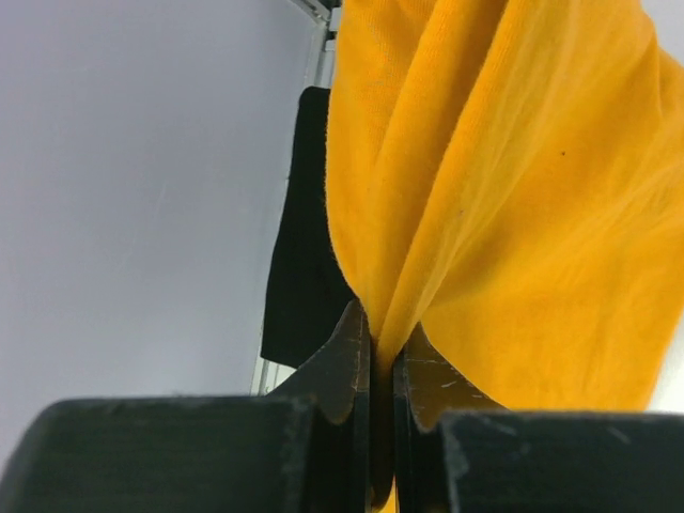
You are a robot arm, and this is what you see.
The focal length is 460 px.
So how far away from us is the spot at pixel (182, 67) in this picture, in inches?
13.4 inches

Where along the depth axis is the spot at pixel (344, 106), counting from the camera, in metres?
0.125 metres

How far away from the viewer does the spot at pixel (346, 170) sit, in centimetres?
12.6 centimetres

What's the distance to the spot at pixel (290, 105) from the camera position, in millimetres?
431 millimetres

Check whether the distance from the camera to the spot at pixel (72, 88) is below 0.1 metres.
no

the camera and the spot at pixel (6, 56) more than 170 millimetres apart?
yes

